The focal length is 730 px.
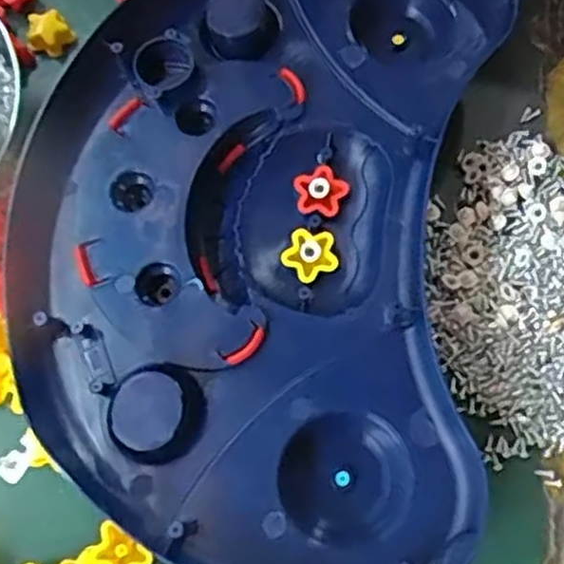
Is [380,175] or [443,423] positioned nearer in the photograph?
[443,423]

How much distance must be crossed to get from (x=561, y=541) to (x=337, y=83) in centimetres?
24.5

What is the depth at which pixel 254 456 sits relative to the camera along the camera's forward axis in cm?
32.3

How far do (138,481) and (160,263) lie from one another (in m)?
0.098

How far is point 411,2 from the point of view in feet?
1.267

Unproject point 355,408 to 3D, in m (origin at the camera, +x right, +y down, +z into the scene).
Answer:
(0.033, 0.056, 0.327)

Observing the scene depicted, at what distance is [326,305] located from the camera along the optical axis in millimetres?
345

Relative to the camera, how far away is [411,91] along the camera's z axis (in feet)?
1.224

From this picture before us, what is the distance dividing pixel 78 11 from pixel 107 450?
0.254 meters

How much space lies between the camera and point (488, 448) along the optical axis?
34.8 centimetres

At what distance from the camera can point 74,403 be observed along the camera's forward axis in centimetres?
34.2

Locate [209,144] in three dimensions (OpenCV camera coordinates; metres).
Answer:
(-0.036, -0.069, 0.362)

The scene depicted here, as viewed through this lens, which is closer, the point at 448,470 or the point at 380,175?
the point at 448,470

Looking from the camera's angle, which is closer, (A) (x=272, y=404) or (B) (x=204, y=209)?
(A) (x=272, y=404)

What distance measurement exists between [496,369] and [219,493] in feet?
0.467

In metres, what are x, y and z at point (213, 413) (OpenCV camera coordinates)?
(-0.030, 0.058, 0.330)

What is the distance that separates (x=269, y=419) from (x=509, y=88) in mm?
234

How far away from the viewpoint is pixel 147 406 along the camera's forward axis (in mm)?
317

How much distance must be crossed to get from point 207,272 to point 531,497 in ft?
0.616

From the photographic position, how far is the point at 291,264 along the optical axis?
1.166ft

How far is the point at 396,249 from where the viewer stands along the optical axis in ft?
1.134
